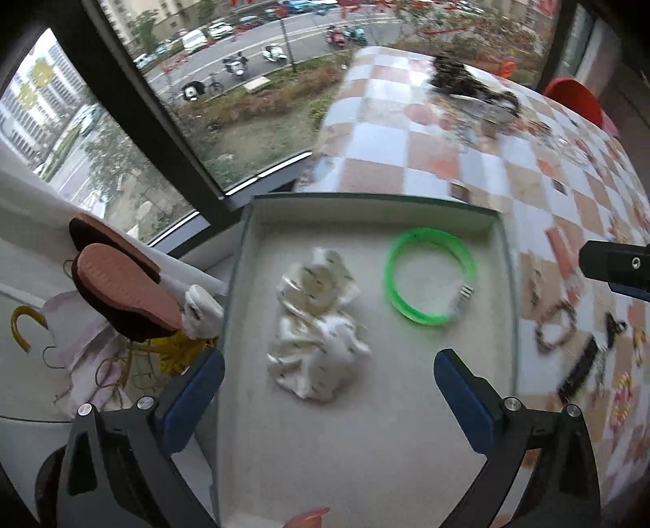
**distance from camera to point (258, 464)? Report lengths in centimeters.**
15.8 centimeters

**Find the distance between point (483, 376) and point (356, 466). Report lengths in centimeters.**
12.2 centimeters

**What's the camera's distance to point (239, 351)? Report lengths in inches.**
7.3 inches

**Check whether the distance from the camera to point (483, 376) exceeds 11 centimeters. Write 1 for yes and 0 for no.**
1

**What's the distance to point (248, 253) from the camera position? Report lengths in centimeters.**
19.3 centimeters

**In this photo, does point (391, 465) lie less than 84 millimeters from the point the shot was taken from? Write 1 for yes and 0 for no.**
0

